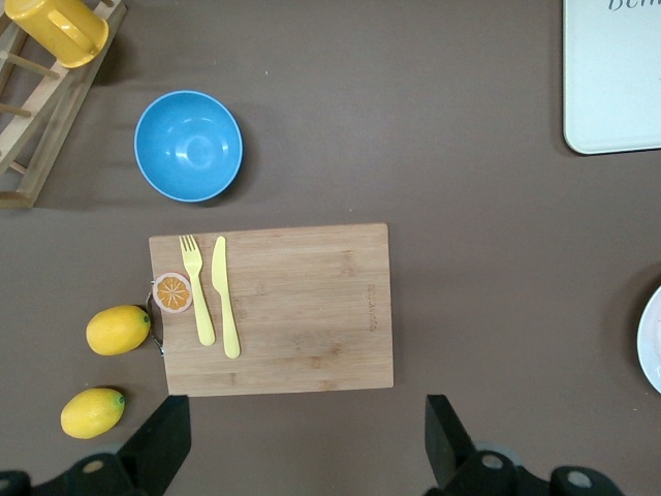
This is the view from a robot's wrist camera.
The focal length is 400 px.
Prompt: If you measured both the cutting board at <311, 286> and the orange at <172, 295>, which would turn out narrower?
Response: the orange

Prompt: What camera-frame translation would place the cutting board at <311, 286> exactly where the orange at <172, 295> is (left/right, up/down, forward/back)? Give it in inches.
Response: left: 7.6 inches; down: 0.5 inches; forward: 0.0 inches

